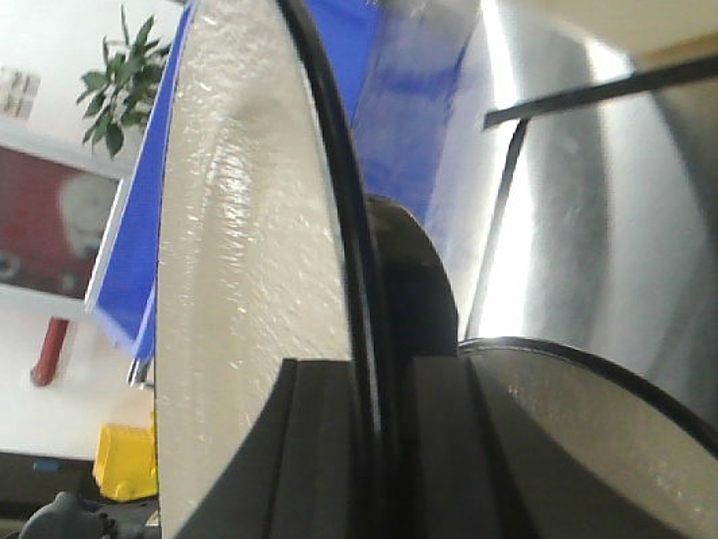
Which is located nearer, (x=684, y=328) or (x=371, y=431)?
(x=371, y=431)

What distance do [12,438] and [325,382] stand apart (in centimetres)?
300.9

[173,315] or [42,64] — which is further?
[42,64]

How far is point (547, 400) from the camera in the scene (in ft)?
0.80

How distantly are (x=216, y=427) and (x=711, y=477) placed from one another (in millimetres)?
164

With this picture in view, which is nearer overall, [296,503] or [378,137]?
[296,503]

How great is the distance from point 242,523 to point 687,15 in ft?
1.23

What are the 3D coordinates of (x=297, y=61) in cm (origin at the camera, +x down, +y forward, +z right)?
(-3.6, 11.3, -1.1)

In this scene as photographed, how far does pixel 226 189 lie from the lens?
0.774 feet

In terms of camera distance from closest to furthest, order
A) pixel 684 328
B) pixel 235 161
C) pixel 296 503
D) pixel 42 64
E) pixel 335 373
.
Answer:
pixel 296 503 → pixel 335 373 → pixel 235 161 → pixel 684 328 → pixel 42 64

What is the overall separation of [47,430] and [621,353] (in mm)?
2831

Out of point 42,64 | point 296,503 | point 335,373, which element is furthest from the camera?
point 42,64

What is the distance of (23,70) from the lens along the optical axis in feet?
8.49

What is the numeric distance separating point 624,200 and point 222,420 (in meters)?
0.28

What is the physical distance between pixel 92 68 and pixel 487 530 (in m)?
2.95

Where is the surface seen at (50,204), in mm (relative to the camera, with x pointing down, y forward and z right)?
(-250, 2581, -1178)

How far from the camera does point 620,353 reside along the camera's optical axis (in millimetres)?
370

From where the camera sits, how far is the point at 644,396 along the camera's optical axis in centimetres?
22.5

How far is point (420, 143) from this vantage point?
630 millimetres

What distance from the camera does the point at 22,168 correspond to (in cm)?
253.3

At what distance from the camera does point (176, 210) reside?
0.26 metres

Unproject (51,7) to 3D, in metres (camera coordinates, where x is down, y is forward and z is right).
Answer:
(-1.034, 2.613, -1.209)

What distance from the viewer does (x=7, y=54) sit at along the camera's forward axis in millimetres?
2563
